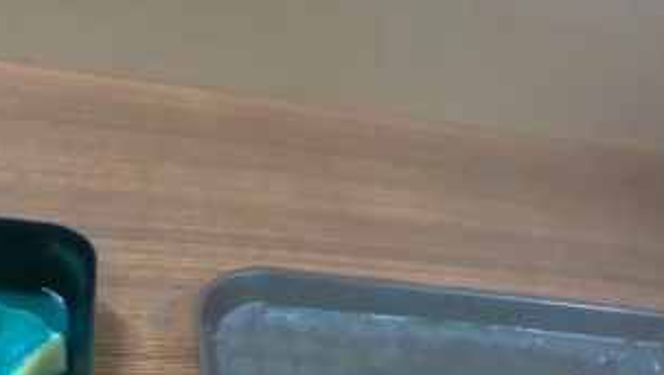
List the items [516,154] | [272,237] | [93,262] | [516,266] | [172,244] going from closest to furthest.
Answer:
[93,262]
[172,244]
[272,237]
[516,266]
[516,154]

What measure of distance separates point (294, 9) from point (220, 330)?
32.0cm

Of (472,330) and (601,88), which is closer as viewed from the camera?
(472,330)

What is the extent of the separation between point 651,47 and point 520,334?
1.298ft

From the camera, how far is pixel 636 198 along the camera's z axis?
676 mm

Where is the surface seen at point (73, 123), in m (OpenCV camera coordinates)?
(-0.189, -0.046, 0.496)

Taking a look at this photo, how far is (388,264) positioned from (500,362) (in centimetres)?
9.1

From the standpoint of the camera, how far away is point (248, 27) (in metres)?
0.589

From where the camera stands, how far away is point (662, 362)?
45.9 centimetres

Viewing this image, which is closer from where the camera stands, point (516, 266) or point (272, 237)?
point (272, 237)

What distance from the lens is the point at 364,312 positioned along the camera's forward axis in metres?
0.410

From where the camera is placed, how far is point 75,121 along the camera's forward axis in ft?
1.640

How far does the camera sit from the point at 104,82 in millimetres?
570

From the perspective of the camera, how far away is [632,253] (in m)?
0.579

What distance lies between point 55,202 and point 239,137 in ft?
0.588

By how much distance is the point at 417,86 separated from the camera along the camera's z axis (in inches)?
26.28

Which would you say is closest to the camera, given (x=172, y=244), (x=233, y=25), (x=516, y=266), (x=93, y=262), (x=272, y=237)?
(x=93, y=262)

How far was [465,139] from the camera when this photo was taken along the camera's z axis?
0.680m

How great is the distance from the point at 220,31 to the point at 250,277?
0.864 feet

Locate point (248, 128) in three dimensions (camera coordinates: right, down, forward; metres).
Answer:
(-0.069, -0.048, 0.574)

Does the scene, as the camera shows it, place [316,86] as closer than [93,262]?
No

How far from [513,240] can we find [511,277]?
5.2cm

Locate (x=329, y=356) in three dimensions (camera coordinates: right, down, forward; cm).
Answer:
(-0.3, 8.6, 37.0)
